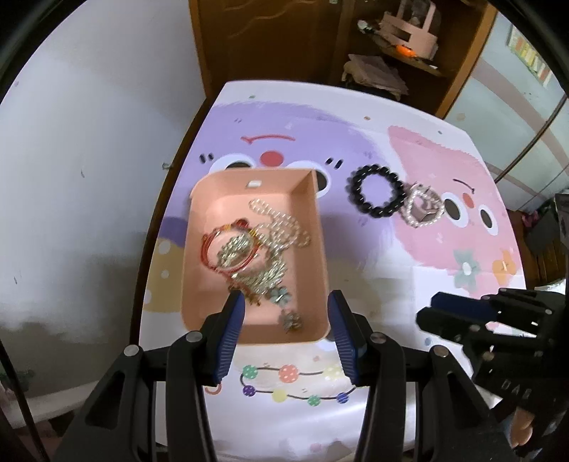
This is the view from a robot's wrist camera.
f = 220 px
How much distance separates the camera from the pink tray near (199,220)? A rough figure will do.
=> 23 cm
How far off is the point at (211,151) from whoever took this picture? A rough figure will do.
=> 30 cm
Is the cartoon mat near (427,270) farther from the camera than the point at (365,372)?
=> yes
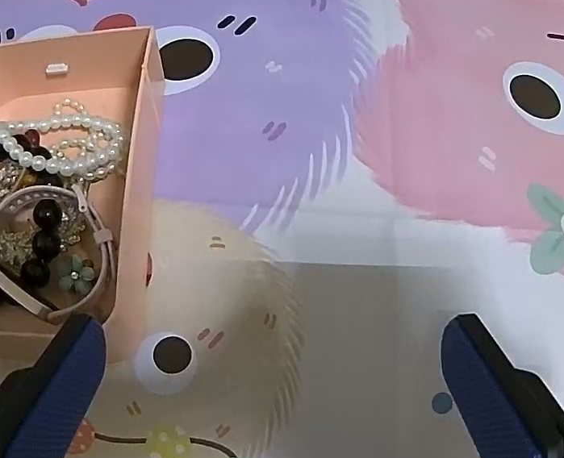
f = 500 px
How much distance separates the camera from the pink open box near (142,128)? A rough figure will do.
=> 23 cm
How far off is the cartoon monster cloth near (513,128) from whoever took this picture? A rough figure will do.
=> 29 cm
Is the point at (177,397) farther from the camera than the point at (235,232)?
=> no
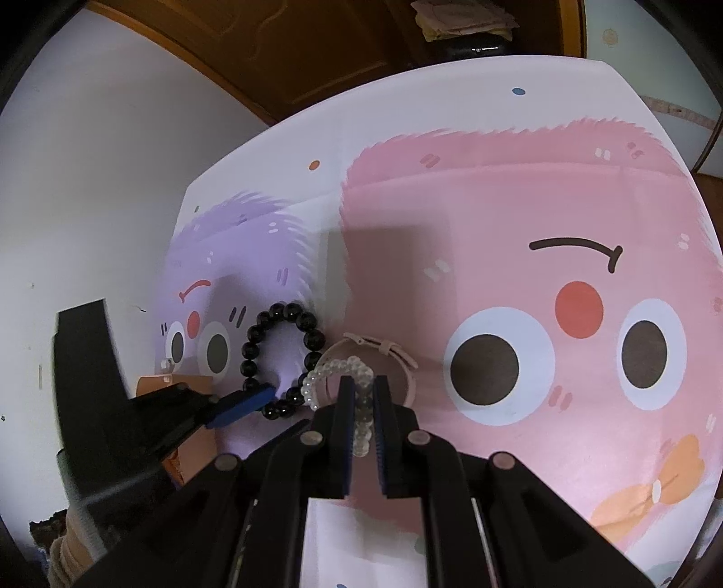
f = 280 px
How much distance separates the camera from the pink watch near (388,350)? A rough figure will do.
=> 16 cm
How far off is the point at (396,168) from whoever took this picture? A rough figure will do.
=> 20 cm
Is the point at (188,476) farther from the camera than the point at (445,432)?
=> yes
